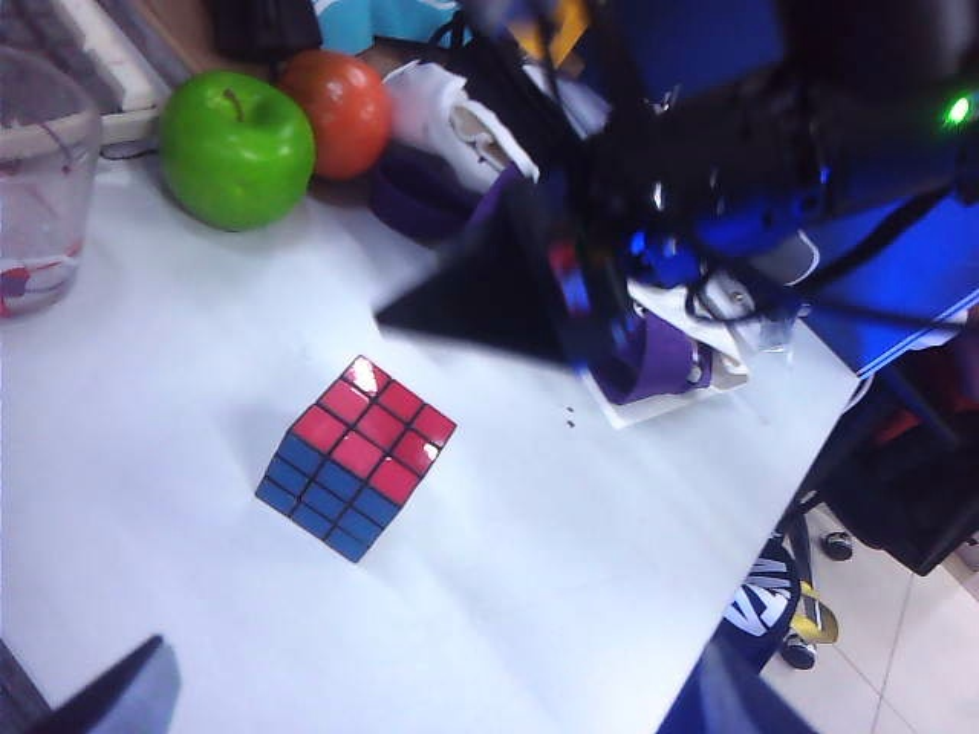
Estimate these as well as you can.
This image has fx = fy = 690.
how far ahead of the gripper tips is the cube at pixel (348, 465) along its axis
Measure in mm.
Answer:
156
Ignoring left-right and up-down, how far ahead of the fingers along the gripper's axis is the green apple at pixel (236, 141) (mm)?
Answer:
295
To center the gripper on the cube at pixel (348, 465), go left or right?
Answer:
left
Can you confirm the green apple at pixel (236, 141) lies to the right of the end effector? True or false?
Answer:
false
